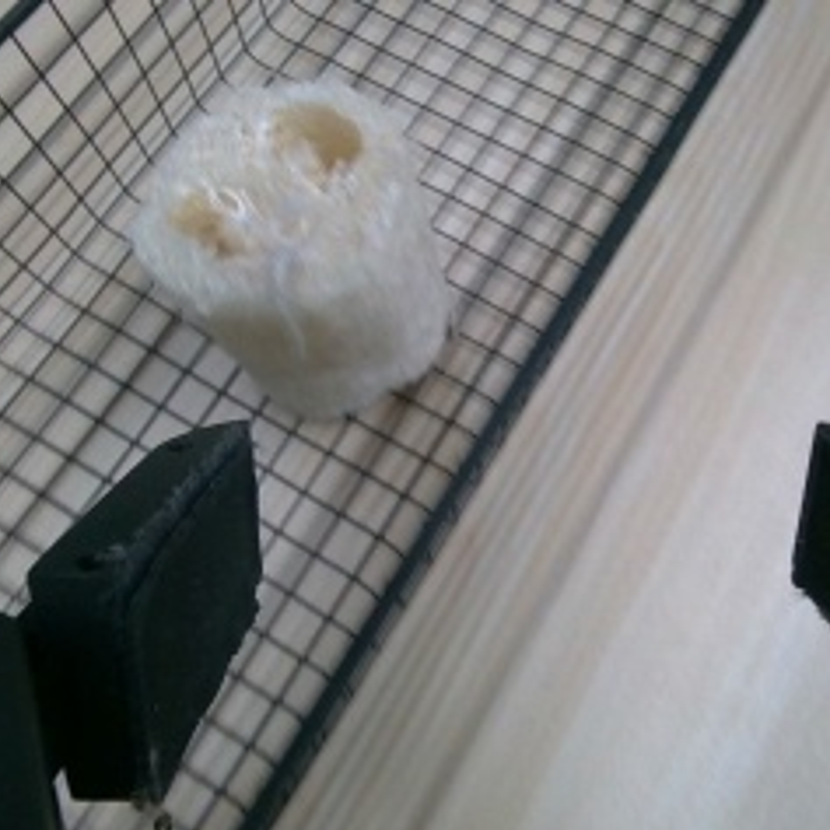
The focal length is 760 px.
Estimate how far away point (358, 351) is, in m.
0.173
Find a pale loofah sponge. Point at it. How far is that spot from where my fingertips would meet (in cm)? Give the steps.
Where the fingertips would meet: pixel (527, 471), depth ≈ 11.4 cm
Pale loofah sponge: pixel (285, 246), depth ≈ 14.8 cm
Forward = object depth − fingertip depth = 14.8 − 11.4 = 3.4 cm
Right of the fingertips ≈ -4.4 cm
Down from the fingertips ≈ -4.1 cm
Total distance = √(forward² + right² + down²) = √(3.4² + (-4.4)² + (-4.1)²) = 6.9 cm
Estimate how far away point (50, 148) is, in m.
0.250
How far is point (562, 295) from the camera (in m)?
0.240
